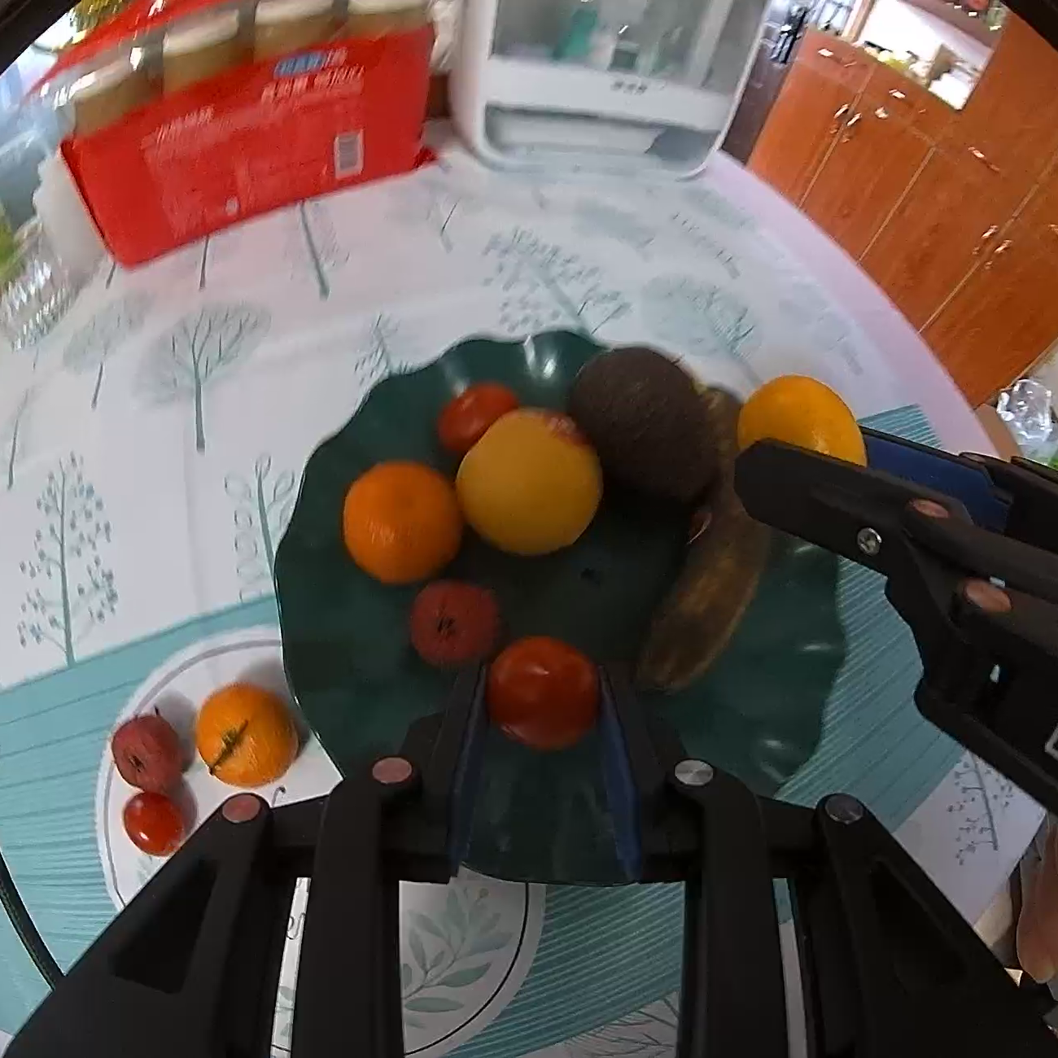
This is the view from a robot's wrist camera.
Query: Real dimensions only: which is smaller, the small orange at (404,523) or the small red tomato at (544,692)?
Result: the small red tomato
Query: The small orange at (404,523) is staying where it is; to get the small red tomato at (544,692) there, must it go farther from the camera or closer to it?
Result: farther
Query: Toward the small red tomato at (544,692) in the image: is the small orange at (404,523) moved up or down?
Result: down
